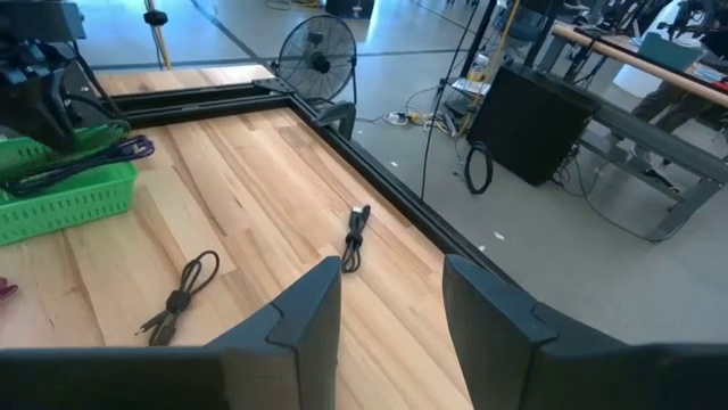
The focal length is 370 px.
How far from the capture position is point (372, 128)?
8.237 feet

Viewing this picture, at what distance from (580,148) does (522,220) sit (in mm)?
1170

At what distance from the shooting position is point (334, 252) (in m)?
0.470

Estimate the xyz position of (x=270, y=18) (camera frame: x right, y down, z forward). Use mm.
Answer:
(-922, -1918, 3759)

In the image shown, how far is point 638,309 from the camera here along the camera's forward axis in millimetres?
1799

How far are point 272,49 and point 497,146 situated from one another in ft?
6.709

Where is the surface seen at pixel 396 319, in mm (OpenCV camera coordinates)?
(41, 127, 419)

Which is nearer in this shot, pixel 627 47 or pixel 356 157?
pixel 356 157

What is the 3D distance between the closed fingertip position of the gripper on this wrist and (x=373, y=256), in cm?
37.5

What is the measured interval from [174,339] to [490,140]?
8.075ft

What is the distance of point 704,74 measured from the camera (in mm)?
1979

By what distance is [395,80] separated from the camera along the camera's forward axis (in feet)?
10.622

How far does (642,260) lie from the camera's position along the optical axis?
2.104 m

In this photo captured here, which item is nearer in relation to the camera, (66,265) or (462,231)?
(66,265)

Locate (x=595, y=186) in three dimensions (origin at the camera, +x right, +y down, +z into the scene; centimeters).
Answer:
(167.3, -14.7, 261.7)

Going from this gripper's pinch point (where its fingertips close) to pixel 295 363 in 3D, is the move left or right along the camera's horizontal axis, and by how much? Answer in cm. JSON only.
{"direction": "left", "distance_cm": 2.0}

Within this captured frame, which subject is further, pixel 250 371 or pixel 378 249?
pixel 378 249

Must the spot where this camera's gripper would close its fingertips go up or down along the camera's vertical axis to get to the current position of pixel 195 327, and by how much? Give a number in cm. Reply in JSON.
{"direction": "down", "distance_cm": 9.8}

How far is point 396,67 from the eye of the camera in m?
3.457

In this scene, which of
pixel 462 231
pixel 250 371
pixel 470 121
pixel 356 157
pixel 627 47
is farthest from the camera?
pixel 470 121

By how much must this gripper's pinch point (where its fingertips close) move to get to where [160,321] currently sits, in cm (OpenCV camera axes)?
(-19.9, 9.0, 23.7)

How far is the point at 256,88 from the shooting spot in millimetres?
705

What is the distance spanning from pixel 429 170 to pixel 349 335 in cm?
197.2

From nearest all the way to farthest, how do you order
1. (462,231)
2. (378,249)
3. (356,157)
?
(378,249), (356,157), (462,231)

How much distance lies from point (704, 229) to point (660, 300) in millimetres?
1095

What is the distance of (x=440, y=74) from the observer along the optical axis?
3583 millimetres

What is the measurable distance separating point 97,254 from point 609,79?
4.068 meters
